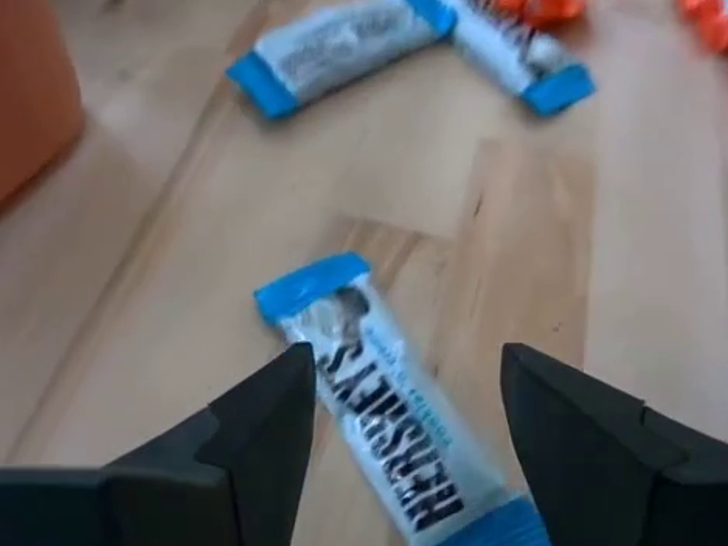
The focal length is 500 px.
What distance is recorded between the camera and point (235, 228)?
16.5 cm

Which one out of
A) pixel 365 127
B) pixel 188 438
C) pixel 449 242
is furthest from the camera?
pixel 365 127

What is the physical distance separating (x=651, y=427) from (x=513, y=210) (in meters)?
0.111

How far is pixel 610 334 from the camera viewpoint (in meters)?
0.148

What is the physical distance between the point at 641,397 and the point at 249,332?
113 millimetres

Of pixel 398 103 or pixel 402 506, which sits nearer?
pixel 402 506

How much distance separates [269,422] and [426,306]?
0.288ft

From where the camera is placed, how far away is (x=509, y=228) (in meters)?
0.166

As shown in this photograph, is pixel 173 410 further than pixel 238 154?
No

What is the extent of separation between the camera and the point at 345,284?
144mm

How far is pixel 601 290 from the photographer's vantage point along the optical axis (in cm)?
15.5

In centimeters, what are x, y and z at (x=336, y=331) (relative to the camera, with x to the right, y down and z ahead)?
(-0.8, 1.6, 13.6)

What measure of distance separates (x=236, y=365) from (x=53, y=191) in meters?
0.093

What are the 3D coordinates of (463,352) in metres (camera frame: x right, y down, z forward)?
(0.029, 0.023, 0.145)

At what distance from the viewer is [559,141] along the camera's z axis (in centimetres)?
18.5

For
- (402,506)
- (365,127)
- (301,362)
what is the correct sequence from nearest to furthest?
(301,362) → (402,506) → (365,127)

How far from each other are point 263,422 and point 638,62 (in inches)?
8.56

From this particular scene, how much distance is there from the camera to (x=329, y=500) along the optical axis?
4.93 inches

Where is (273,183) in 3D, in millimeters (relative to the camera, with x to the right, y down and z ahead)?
(-31, -31, 174)

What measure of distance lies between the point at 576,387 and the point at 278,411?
48 millimetres

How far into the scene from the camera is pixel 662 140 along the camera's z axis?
18.6cm

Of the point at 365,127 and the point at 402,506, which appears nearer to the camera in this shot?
the point at 402,506

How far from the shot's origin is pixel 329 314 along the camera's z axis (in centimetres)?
13.9
